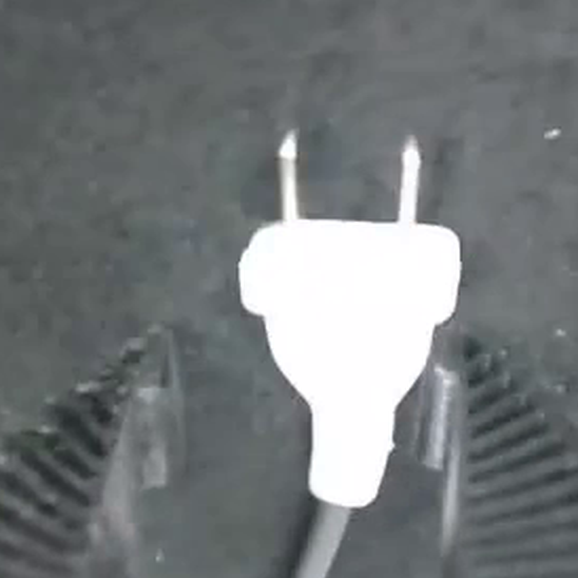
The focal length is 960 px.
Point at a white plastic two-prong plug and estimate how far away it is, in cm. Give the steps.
Position in the image: (353, 300)
Edge pixels: (238, 281), (429, 350)
Span in pixels = sqrt((429 - 238)**2 + (350 - 281)**2) = 203 px
True span ~ 2.4 cm
Distance = focal length * true span / span in pixels = 960 * 2.4 / 203 = 11.3 cm
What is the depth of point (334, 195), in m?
0.113
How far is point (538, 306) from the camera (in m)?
0.120
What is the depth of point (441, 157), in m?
0.112
